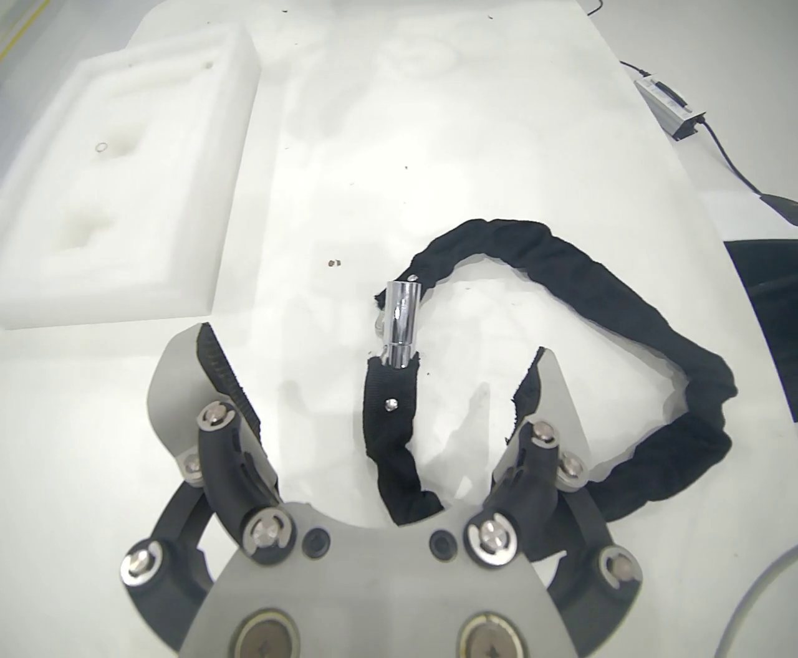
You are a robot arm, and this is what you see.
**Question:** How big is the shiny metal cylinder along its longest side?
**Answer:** It comes to about 4.7 cm.

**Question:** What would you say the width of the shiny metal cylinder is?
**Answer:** roughly 1.7 cm

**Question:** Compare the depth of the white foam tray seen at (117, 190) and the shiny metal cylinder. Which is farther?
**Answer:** The white foam tray is more distant.

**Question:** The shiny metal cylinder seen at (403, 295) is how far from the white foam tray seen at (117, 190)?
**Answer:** approx 24.7 cm

